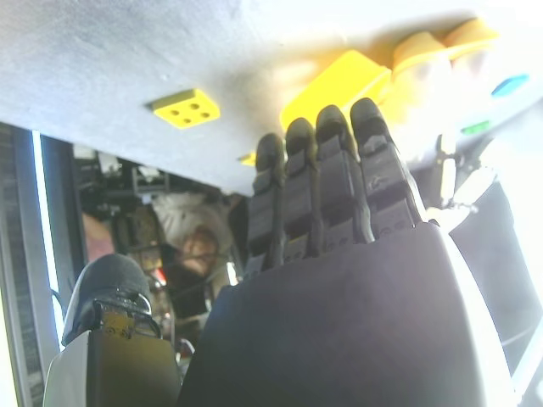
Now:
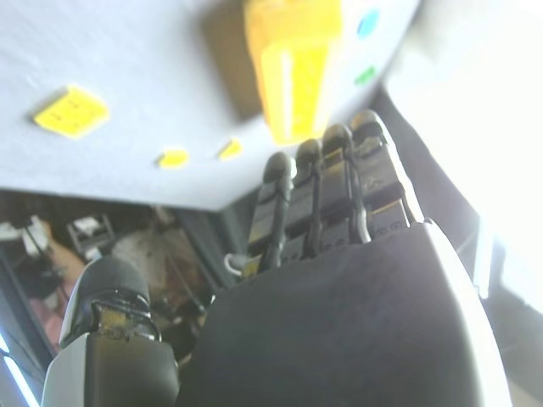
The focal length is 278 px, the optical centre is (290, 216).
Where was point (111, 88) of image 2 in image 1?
[232, 97]
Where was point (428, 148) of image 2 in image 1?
[510, 222]
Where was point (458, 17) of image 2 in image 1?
out of view
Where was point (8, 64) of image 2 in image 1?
[151, 61]
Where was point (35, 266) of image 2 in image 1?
[93, 196]
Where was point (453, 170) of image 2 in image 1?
[529, 255]
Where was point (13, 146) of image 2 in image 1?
[125, 124]
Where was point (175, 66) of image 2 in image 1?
[298, 90]
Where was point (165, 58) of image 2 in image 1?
[293, 82]
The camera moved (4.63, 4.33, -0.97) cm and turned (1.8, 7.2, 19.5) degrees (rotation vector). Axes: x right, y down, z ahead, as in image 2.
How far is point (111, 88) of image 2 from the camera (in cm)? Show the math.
Same point in image 1: (232, 97)
Lens distortion: small
Without the rotation = (232, 97) rotated by (-1.8, -7.2, -19.5) degrees = (159, 135)
Shift in x = 159 - 111 = 48 px
Pixels from centre = 159 - 290 = -131 px
Depth = (focal length × move right - pixels from centre × move ahead) / shift = (278 × 4.63 - (-131) × (-0.97)) / 48 = (1287.14 - 127.07) / 48 = 1160.07 / 48 = 24.2 cm
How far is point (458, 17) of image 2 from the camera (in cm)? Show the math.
Same point in image 1: out of view, so can't triangulate
Depth ≈ 39.6 cm
